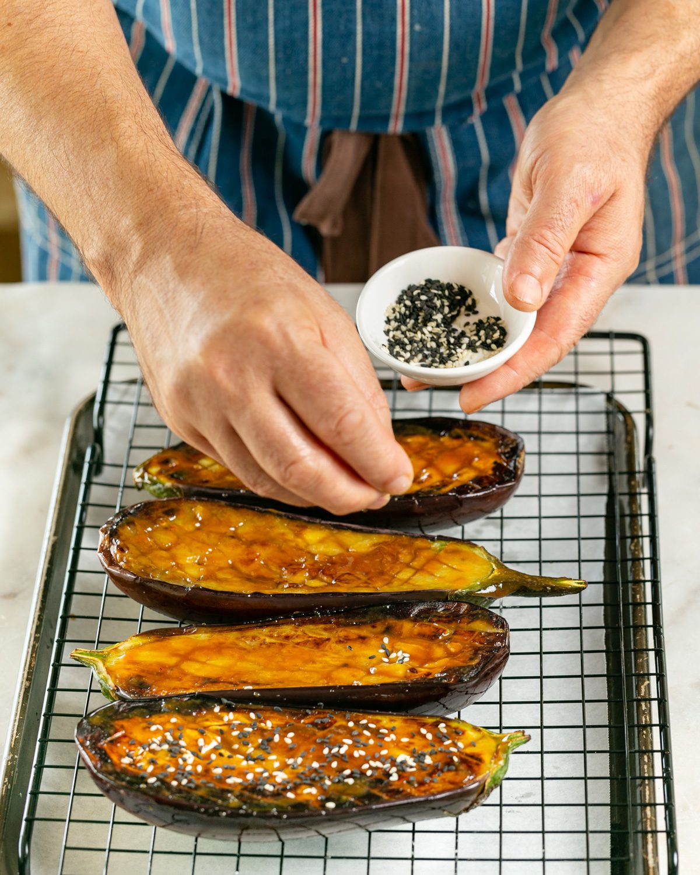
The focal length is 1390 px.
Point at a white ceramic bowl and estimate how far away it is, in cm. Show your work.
Location: (445, 272)
Edge pixels: (358, 300), (535, 314)
Size in pixels = sqrt((535 - 358)^2 + (314 - 300)^2) = 178 px
Physical size: about 7.7 cm
Depth = focal length * physical size / size in pixels = 1390 * 7.7 / 178 = 60.1 cm
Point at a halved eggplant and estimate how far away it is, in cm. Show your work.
Location: (291, 564)
Edge pixels: (99, 550), (582, 582)
Size in pixels = sqrt((582 - 99)^2 + (582 - 550)^2) = 484 px
Physical size: about 20.3 cm
Depth = focal length * physical size / size in pixels = 1390 * 20.3 / 484 = 58.3 cm
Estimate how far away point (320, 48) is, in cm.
66.1
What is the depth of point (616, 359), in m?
0.71
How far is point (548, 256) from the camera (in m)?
0.56
